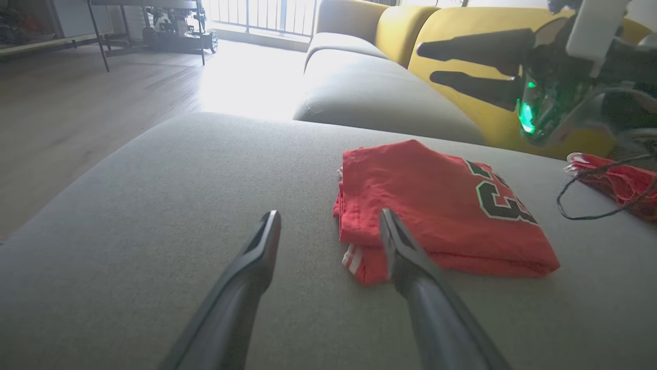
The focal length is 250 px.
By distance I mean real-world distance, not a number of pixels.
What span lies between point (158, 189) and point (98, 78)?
78.47 inches

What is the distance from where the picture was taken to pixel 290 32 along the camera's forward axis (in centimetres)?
349.1

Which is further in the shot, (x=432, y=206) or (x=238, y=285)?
(x=432, y=206)

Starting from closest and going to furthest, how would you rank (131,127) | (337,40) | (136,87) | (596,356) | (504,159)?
(596,356) < (504,159) < (131,127) < (136,87) < (337,40)

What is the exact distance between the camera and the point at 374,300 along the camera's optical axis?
0.207 meters

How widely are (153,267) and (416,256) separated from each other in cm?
21.2

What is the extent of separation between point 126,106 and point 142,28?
1775 mm

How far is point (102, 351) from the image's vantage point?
0.156 metres

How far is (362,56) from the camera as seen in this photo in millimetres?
1338

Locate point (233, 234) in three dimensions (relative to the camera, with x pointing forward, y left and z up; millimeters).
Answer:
(234, 89, -36)

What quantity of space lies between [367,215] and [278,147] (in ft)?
0.642

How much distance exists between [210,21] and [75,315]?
4245 mm

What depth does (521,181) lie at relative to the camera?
390 millimetres

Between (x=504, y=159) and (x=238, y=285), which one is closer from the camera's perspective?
(x=238, y=285)

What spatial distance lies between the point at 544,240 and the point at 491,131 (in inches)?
24.83

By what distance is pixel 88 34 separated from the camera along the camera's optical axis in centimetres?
183.8

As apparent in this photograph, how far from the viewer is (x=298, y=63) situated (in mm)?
2801

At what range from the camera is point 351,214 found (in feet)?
0.798

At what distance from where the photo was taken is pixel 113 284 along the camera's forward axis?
185 millimetres

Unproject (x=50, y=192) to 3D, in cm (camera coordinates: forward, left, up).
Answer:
(76.1, 89.3, 1.1)

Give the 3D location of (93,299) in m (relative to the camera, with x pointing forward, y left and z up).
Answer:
(0.176, 0.172, -0.076)

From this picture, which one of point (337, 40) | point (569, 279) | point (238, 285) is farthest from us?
point (337, 40)

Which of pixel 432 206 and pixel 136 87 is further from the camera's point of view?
pixel 136 87
